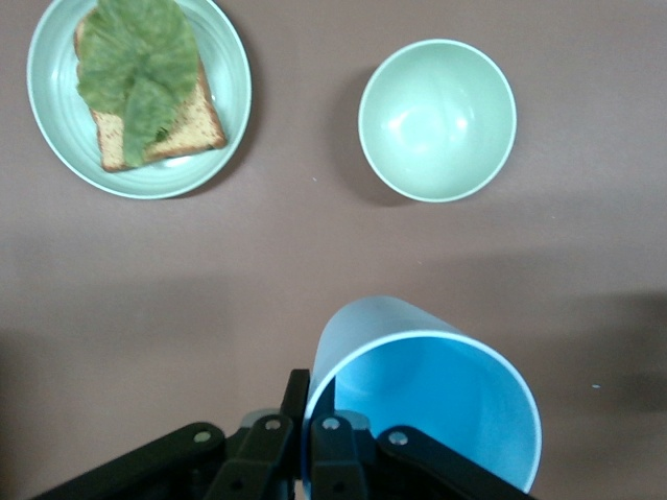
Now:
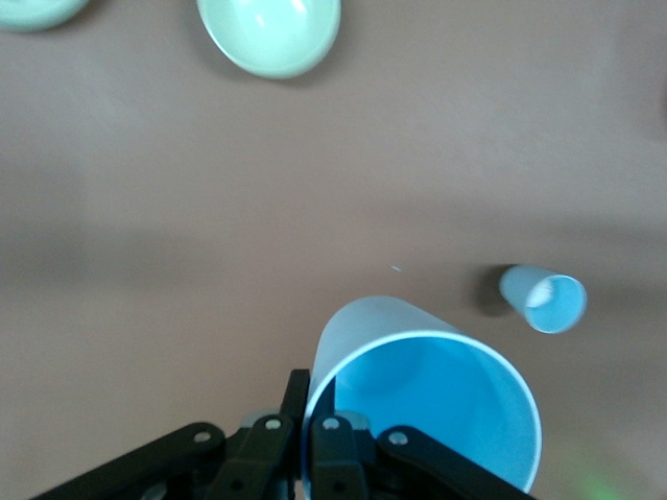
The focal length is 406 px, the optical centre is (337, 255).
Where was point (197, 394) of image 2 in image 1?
out of view
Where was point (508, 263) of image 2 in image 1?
out of view
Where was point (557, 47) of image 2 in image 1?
out of view
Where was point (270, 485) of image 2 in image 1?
on the gripper
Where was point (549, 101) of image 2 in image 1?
out of view
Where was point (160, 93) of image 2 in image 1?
[309, 233]
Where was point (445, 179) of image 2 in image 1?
[643, 272]
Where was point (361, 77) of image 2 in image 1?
[530, 176]
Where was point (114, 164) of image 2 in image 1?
[266, 316]
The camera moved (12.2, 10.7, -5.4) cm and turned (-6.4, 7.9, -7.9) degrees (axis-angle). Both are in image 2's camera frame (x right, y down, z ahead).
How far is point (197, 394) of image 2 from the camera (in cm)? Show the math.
Match in image 1: out of view, so can't triangulate
Estimated depth ~ 55.3 cm
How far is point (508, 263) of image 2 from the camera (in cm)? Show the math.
Match in image 1: out of view, so can't triangulate
Estimated depth ~ 56.3 cm
